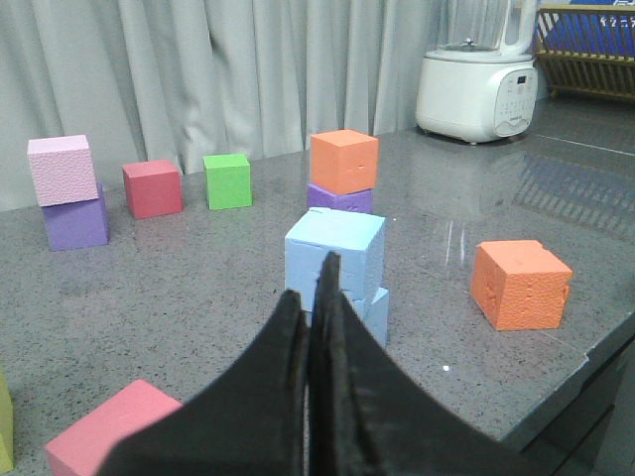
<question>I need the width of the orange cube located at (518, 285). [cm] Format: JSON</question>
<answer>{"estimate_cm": 8.6}</answer>
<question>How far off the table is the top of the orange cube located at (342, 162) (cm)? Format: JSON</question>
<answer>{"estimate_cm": 12.2}</answer>
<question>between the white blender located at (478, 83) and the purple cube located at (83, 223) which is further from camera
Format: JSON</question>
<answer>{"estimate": "white blender"}</answer>
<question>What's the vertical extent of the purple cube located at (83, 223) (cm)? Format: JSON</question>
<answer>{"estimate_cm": 5.1}</answer>
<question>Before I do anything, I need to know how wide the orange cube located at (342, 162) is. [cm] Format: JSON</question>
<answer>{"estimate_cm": 8.0}</answer>
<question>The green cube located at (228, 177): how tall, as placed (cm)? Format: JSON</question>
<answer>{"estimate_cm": 6.2}</answer>
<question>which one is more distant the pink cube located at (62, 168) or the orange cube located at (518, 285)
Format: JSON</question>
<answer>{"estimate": "pink cube"}</answer>
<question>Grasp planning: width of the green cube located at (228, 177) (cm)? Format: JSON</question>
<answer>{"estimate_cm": 6.0}</answer>
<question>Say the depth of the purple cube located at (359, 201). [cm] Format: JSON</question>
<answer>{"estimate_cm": 60.3}</answer>
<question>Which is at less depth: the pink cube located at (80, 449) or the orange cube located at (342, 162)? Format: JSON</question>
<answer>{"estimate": "pink cube"}</answer>
